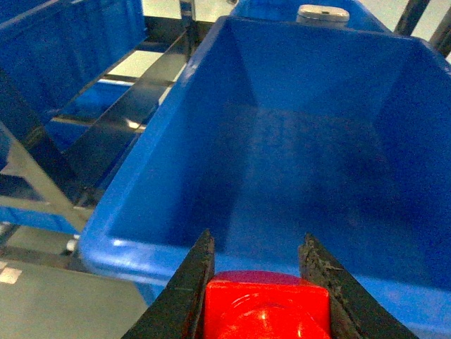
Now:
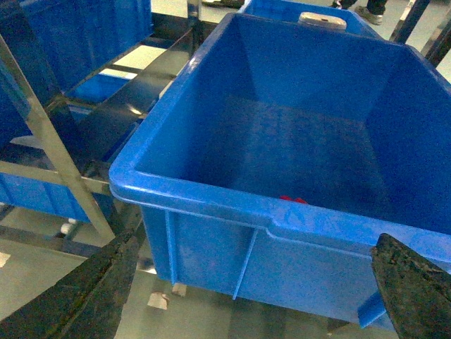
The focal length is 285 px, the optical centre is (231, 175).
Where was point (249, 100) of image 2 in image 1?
[249, 106]
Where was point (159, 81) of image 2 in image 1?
[156, 88]
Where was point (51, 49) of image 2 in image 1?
[36, 70]
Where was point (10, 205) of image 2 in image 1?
[15, 224]
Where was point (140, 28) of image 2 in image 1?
[133, 34]
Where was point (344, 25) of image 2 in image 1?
[346, 16]
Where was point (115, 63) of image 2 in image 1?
[109, 72]
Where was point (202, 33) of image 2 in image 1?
[198, 34]
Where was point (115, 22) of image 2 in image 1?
[106, 32]
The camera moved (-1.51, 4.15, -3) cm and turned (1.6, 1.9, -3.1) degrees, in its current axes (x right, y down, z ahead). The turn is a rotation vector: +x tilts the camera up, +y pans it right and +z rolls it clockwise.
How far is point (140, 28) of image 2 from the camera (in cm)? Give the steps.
Match in image 1: (133, 34)
Lens distortion: small
Without the rotation = (133, 34) rotated by (-1.6, -1.9, 3.1) degrees = (131, 37)
Disparity in x = 131 − 140 = -9 px, too small to triangulate
Depth by eye ≈ 86.7 cm
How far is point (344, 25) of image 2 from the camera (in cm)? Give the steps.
Match in image 1: (346, 16)
Lens distortion: small
Without the rotation = (346, 16) rotated by (-1.6, -1.9, 3.1) degrees = (342, 34)
Disparity in y = 34 − 25 = 9 px, too small to triangulate
Depth by eye ≈ 77.0 cm
